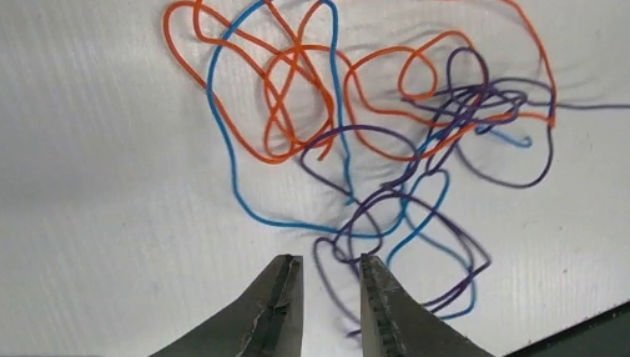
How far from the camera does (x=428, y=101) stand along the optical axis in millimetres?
238

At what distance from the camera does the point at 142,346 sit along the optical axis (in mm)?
217

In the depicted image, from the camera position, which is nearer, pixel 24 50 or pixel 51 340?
pixel 24 50

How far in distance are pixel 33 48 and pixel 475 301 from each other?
230 mm

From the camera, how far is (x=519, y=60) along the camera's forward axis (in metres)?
0.250

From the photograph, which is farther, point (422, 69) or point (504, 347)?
point (504, 347)

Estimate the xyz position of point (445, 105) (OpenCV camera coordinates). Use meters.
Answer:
(0.059, -0.032, 0.242)

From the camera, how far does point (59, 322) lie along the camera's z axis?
0.202 metres

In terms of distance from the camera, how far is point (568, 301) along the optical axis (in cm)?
31.0

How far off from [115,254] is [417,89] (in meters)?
0.139

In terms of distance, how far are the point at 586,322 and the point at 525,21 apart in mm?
193

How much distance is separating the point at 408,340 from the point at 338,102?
14.8cm

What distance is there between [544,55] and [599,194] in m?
0.093

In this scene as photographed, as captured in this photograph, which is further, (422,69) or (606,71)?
(606,71)

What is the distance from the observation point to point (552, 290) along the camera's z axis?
0.302 m

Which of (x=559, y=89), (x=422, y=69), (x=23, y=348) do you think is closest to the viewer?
(x=23, y=348)

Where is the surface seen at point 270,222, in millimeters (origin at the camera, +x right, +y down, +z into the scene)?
(-18, 18, 224)

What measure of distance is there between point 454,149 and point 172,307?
0.465 ft

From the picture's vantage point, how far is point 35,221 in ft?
0.625

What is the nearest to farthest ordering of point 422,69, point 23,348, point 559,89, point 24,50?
point 24,50, point 23,348, point 422,69, point 559,89

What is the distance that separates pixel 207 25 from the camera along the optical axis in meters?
0.195

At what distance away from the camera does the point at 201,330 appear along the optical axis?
9.2cm

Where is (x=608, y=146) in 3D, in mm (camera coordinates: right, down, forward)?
(160, -17, 288)
